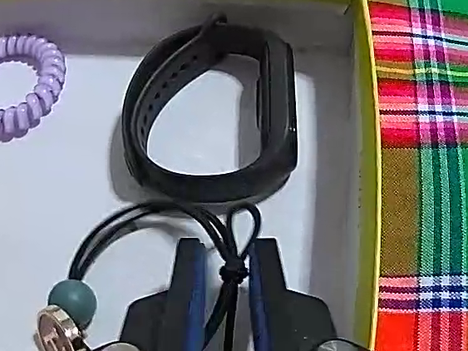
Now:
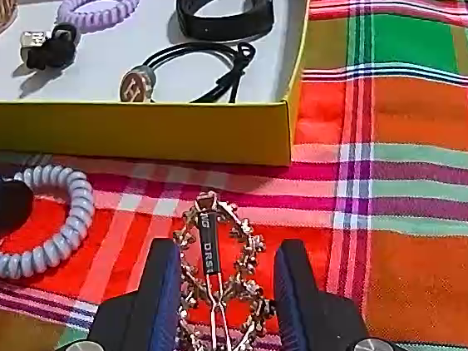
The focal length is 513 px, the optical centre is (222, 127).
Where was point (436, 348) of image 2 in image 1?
out of view
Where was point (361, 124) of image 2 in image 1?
out of view
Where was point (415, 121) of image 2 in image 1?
out of view
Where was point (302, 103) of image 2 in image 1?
out of view
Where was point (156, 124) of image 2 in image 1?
out of view
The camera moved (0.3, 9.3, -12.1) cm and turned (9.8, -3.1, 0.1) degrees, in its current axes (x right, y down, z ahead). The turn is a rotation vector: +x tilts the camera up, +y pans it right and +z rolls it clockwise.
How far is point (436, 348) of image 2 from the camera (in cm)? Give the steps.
In image 1: out of view, so can't triangulate
Estimated depth ≈ 13.6 cm
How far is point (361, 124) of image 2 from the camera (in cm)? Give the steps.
In image 1: out of view, so can't triangulate
Estimated depth ≈ 21.2 cm
